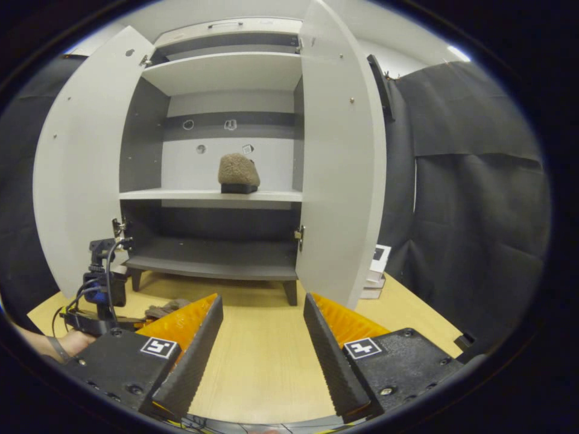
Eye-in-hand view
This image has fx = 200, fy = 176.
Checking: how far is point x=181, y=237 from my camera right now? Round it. ~58 cm
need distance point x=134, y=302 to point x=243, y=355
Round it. ~35 cm
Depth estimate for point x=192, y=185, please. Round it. ~62 cm
